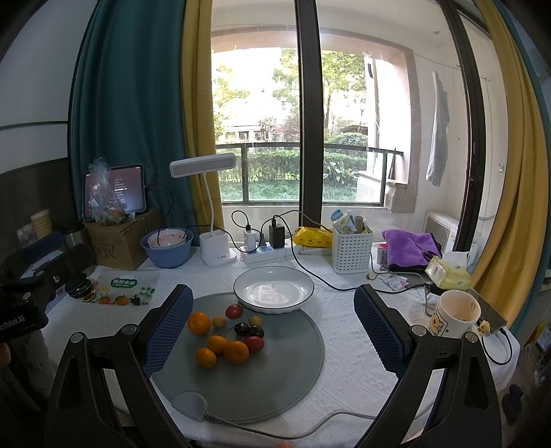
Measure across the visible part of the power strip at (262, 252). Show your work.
Actual size ≈ 19.0 cm
Edge pixels: (241, 257), (300, 245)
Size in pixels = √((300 − 241)² + (257 − 245)²) = 60 px
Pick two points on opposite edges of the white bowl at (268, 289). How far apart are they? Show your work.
Actual size ≈ 17.5 cm
Edge pixels: (234, 289), (313, 289)
Size in pixels = 313 − 234 = 79 px
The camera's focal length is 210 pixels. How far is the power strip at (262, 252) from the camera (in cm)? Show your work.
Distance from the camera = focal length × actual size / size in pixels = 210 × 19.0 / 60 = 66.5 cm
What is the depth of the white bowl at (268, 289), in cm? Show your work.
Distance from the camera = focal length × actual size / size in pixels = 210 × 17.5 / 79 = 46.5 cm
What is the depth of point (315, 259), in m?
0.631
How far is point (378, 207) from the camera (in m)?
2.083
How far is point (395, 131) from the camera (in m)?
1.874
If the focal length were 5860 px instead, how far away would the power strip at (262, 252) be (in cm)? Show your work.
Distance from the camera = focal length × actual size / size in pixels = 5860 × 19.0 / 60 = 1855.7 cm
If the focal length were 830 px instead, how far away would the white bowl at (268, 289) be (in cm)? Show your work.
Distance from the camera = focal length × actual size / size in pixels = 830 × 17.5 / 79 = 183.9 cm
